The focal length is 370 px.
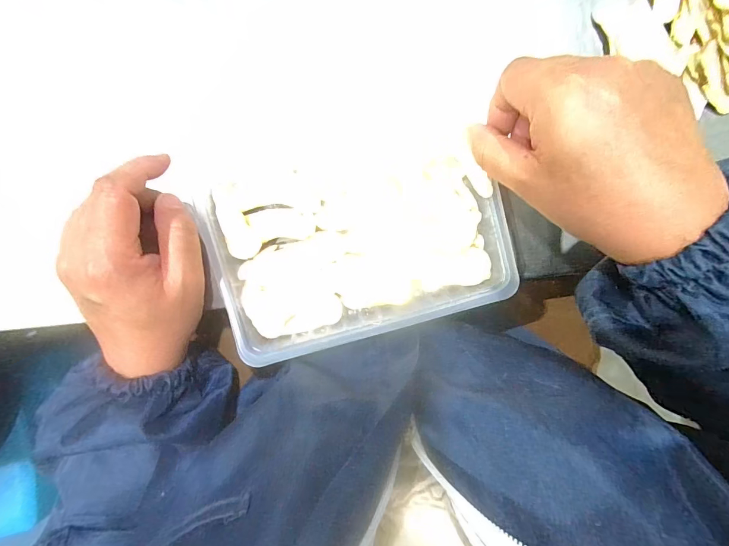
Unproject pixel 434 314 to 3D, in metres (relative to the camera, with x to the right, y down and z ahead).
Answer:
(0.050, 0.030, 0.266)

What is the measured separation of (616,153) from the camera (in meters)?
0.163

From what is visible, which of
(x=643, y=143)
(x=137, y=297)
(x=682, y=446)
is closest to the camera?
(x=643, y=143)

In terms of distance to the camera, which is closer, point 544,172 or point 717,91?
point 544,172

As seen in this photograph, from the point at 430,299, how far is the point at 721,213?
0.162 metres

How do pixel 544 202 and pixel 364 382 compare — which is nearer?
pixel 544 202

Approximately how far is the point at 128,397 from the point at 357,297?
0.545 feet

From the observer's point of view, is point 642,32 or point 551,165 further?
point 642,32

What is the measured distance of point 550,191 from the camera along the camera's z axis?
18.9cm

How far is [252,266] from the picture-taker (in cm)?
26.8

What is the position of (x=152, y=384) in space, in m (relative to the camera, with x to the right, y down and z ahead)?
(-0.140, 0.074, 0.244)

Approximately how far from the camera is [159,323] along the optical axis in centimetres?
23.3

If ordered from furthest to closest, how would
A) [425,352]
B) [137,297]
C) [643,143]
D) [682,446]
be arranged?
[425,352] → [137,297] → [682,446] → [643,143]

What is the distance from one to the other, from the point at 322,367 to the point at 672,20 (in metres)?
0.359

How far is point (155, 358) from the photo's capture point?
0.243 metres

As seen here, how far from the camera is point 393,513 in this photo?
0.536 feet

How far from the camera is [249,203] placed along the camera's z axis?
26.5 centimetres

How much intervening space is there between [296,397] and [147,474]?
0.120m

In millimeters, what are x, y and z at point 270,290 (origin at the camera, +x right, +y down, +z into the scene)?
(-69, 13, 272)

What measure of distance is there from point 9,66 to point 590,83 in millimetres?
451

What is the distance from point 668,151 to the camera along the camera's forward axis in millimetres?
162

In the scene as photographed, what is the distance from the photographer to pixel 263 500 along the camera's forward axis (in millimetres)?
173

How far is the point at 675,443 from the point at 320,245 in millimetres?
231
